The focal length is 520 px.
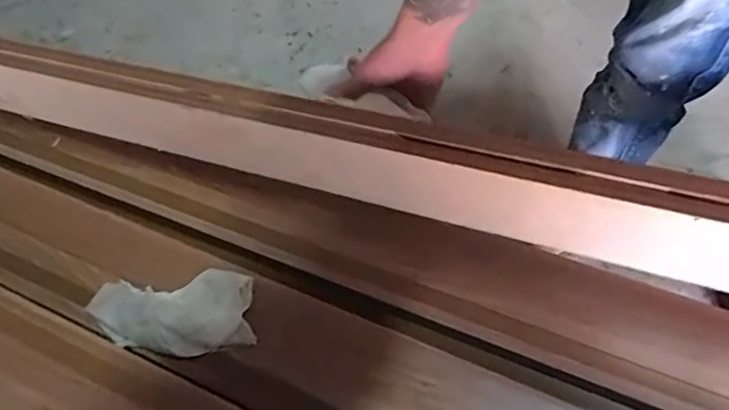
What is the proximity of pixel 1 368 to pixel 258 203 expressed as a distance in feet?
1.014

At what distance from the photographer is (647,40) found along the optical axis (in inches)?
20.56

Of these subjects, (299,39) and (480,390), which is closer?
(480,390)

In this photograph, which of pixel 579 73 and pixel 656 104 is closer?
pixel 656 104

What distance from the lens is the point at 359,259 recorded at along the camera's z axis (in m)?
0.610

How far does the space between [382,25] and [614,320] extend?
33.22 inches

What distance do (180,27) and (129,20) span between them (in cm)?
13.6

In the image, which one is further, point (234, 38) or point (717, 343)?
point (234, 38)

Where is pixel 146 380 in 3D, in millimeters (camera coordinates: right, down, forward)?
(-197, 159, 469)

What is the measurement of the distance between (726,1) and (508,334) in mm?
374

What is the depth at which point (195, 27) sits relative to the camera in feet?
4.076

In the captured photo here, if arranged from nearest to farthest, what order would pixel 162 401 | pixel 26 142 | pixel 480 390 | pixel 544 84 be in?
pixel 162 401, pixel 480 390, pixel 26 142, pixel 544 84

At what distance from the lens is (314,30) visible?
1.198 meters

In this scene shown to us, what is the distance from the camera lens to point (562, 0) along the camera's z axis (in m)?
1.115

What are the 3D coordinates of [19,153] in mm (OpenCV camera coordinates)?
(-488, -72, 732)

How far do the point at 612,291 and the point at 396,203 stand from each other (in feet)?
0.871

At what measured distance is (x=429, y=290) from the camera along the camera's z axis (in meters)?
0.579

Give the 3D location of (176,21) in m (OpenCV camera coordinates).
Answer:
(-0.457, -0.445, 1.257)

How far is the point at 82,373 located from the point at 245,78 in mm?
817

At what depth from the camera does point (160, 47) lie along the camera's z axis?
122.2 cm

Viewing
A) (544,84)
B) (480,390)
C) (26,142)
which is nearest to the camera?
(480,390)

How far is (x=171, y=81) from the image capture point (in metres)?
0.533

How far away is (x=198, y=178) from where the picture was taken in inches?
26.74
